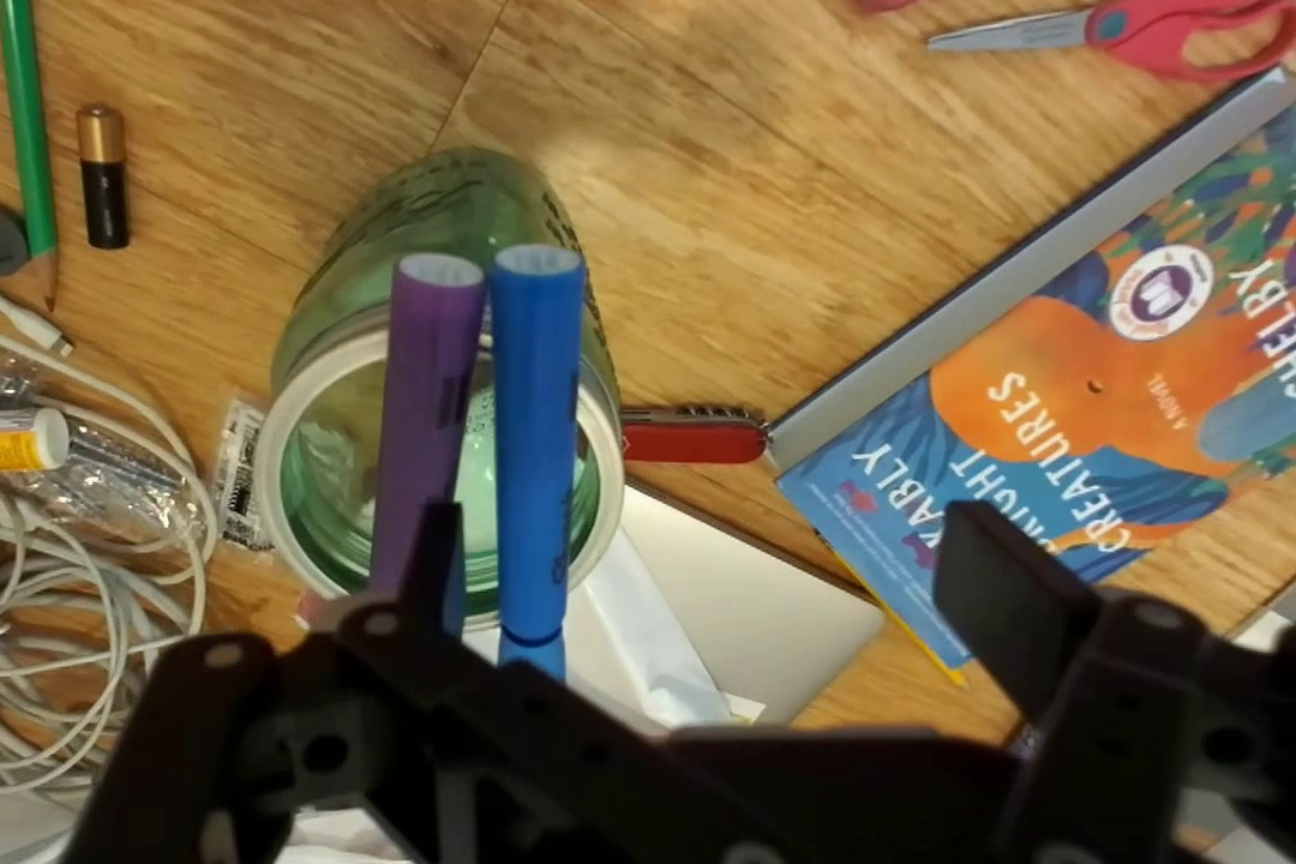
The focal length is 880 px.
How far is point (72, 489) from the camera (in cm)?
37.7
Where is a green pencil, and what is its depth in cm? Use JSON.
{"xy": [27, 133], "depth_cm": 31.3}
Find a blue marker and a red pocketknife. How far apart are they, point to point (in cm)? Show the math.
Blue marker: at (537, 443), depth ≈ 17.6 cm
Red pocketknife: at (694, 435), depth ≈ 37.5 cm
Offset in the image plane ≈ 6.7 cm
Depth offset = 37.5 − 17.6 = 19.9 cm
Straight-line distance = √(offset in the image plane² + depth offset²) = √(6.7² + 19.9²) = 21.0 cm
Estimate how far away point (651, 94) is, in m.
0.319
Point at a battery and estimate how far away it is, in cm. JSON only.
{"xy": [102, 180], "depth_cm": 31.5}
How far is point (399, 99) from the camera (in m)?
0.316
